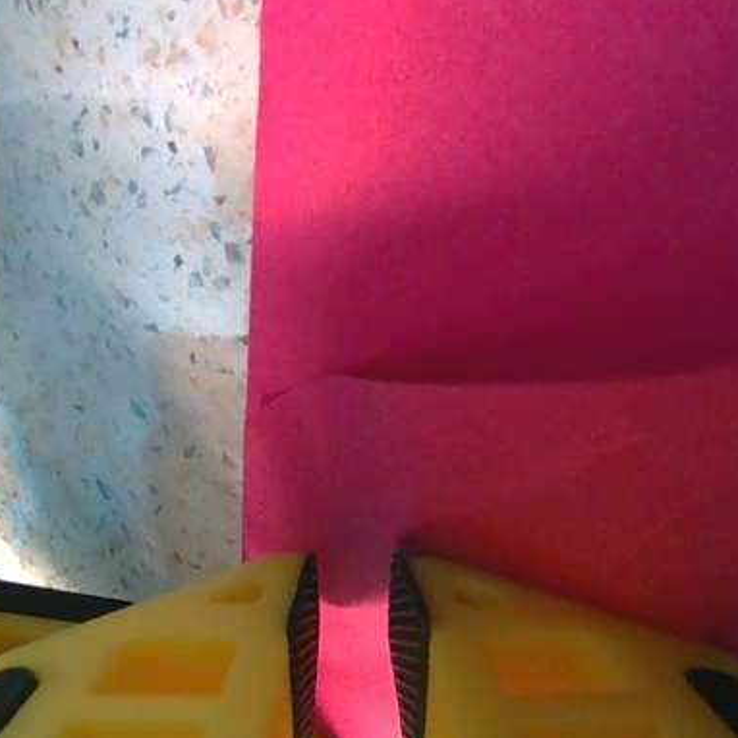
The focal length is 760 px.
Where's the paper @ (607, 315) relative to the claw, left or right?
Right
